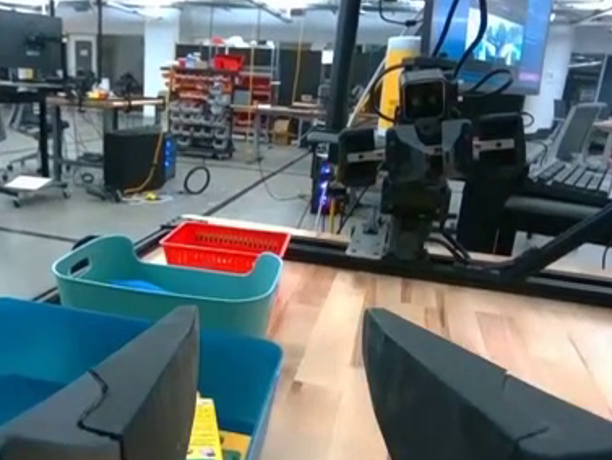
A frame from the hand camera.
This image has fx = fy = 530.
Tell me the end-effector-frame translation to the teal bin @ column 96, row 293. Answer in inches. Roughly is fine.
left 5 in; down 5 in; forward 12 in
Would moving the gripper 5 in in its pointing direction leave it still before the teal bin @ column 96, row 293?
yes
